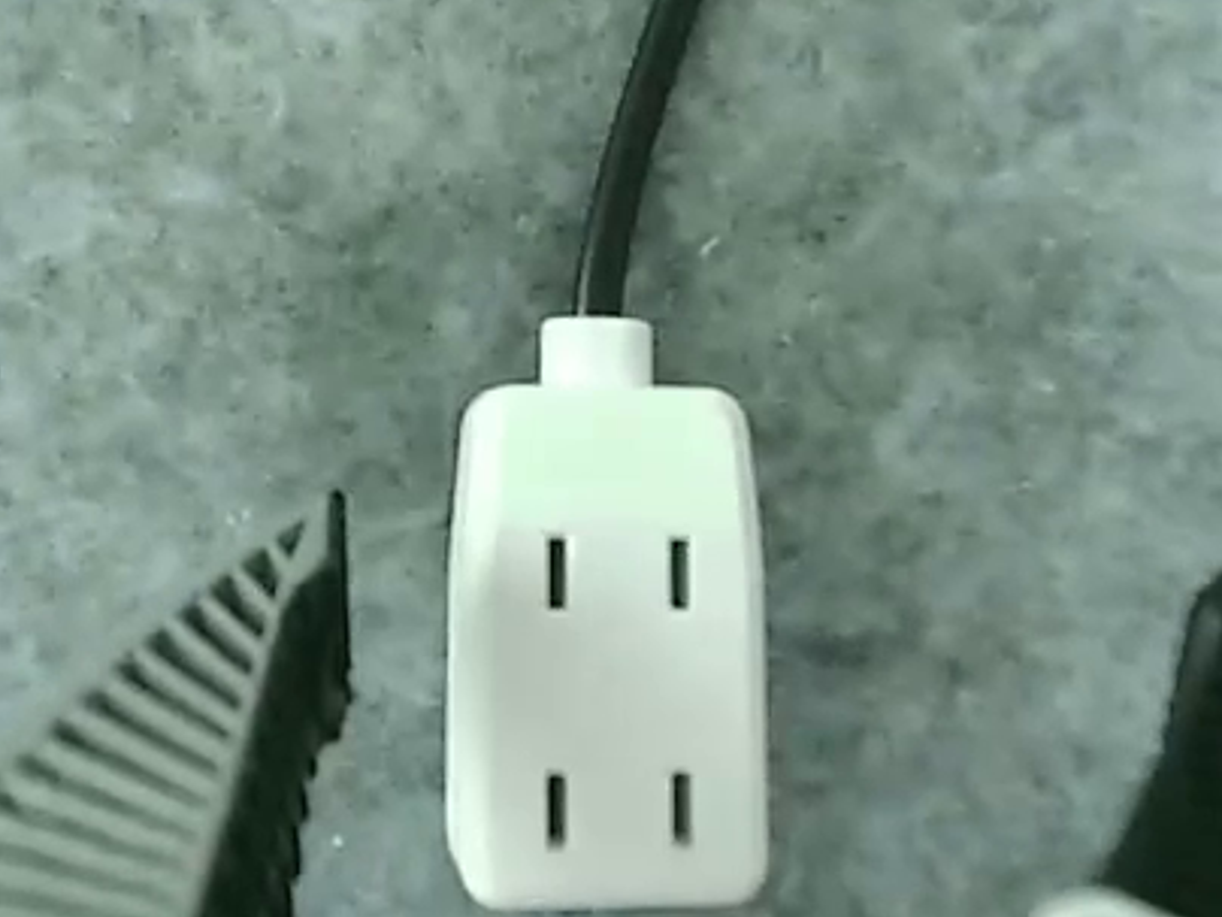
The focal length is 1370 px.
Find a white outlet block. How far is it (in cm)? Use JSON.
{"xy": [603, 643], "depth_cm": 12.1}
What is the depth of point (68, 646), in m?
0.152
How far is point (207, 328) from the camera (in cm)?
15.0
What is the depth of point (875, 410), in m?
0.149
